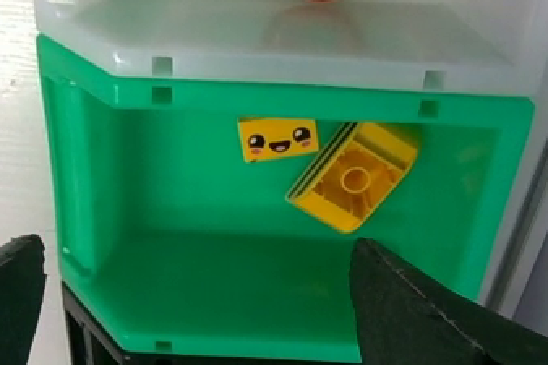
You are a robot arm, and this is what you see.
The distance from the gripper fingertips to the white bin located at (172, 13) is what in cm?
12.4 centimetres
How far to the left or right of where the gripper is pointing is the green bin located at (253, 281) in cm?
2.2 centimetres to the right
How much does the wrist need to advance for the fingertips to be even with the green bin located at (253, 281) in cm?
7.0 centimetres
